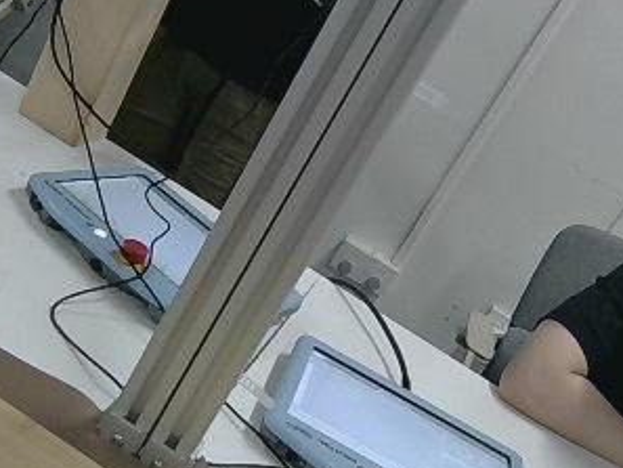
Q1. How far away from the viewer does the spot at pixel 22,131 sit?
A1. 1.27 m

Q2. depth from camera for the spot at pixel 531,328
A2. 1.93 m

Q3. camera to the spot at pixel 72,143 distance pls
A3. 1.31 m

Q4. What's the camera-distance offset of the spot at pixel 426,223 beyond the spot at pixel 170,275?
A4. 1.51 m

